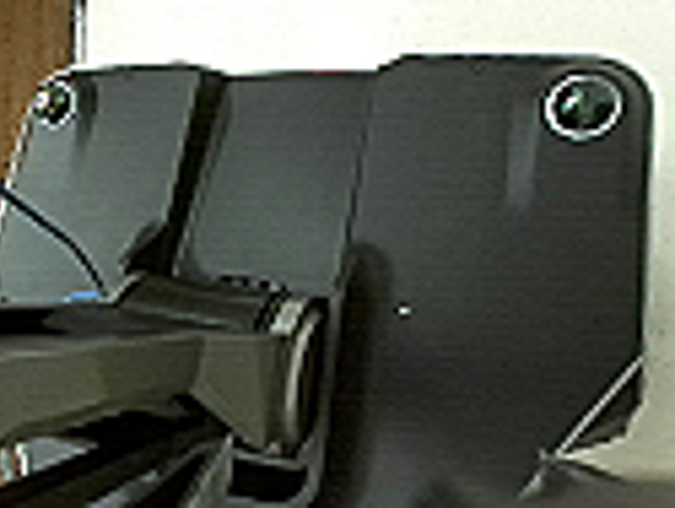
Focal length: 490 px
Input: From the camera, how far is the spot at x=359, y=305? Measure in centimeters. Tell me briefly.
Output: In camera coordinates, the spot at x=359, y=305 has a depth of 40.3cm.
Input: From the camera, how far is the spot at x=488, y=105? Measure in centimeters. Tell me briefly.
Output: In camera coordinates, the spot at x=488, y=105 has a depth of 41.9cm.
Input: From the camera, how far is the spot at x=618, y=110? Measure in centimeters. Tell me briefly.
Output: In camera coordinates, the spot at x=618, y=110 has a depth of 38.4cm.
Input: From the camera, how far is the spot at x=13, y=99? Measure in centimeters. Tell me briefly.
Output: In camera coordinates, the spot at x=13, y=99 has a depth of 88.0cm.
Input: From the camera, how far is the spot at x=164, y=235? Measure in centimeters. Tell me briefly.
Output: In camera coordinates, the spot at x=164, y=235 has a depth of 48.3cm.
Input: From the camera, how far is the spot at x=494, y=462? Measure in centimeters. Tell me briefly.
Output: In camera coordinates, the spot at x=494, y=462 has a depth of 36.6cm.
